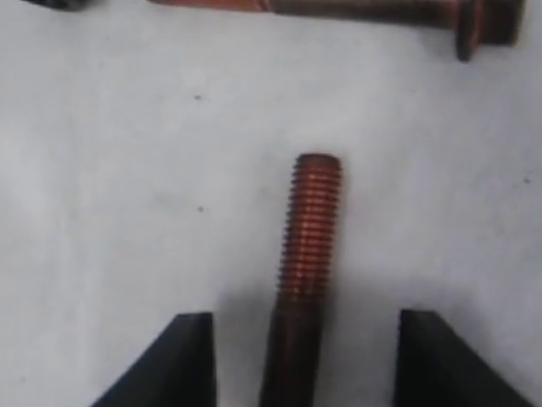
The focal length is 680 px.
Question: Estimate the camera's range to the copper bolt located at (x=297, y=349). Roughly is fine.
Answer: 5 inches

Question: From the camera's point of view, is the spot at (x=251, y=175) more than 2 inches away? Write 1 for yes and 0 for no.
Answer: 1

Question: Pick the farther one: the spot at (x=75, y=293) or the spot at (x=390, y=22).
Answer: the spot at (x=75, y=293)

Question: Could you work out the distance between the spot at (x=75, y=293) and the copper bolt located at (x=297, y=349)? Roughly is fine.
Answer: 2 inches

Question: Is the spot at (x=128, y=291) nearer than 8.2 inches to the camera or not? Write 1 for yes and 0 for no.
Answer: 1

